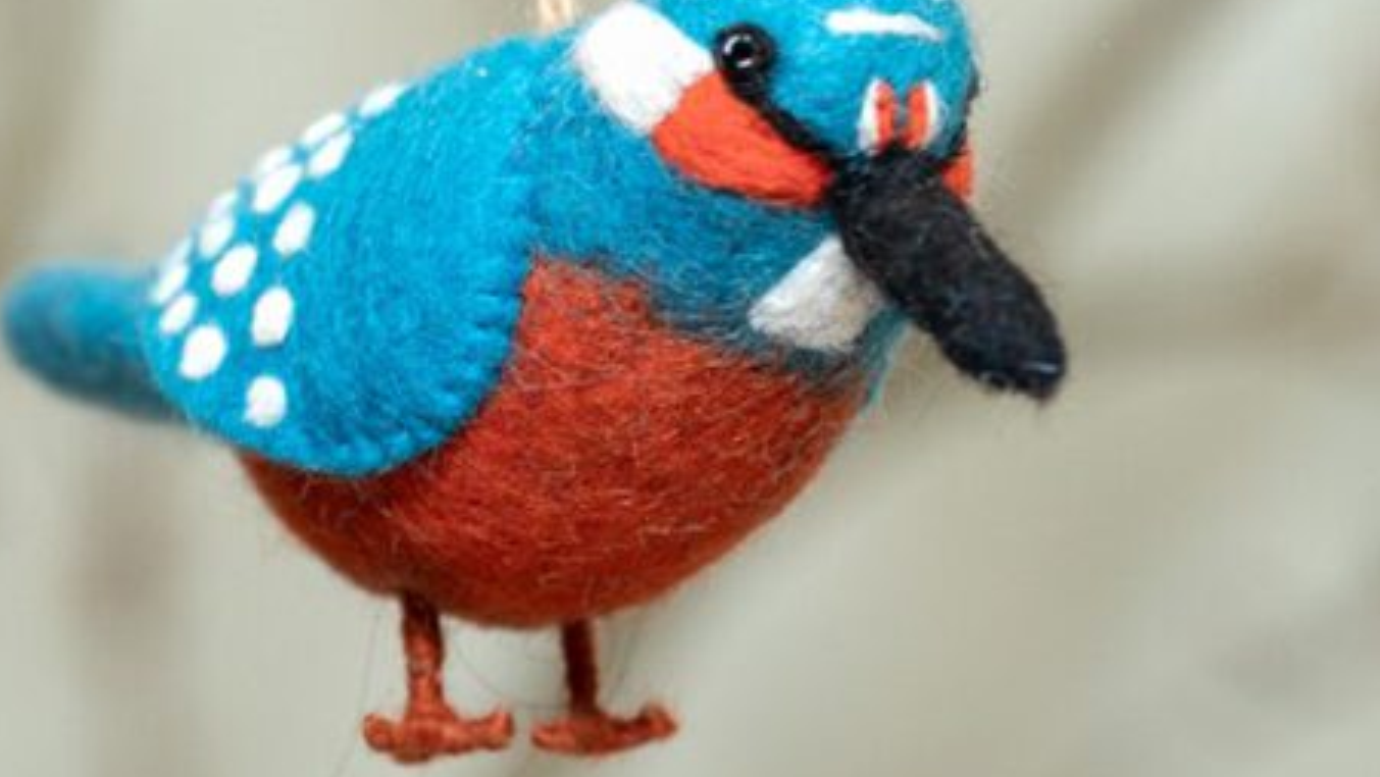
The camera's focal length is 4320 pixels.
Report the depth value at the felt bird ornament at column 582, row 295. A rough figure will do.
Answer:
about 42cm
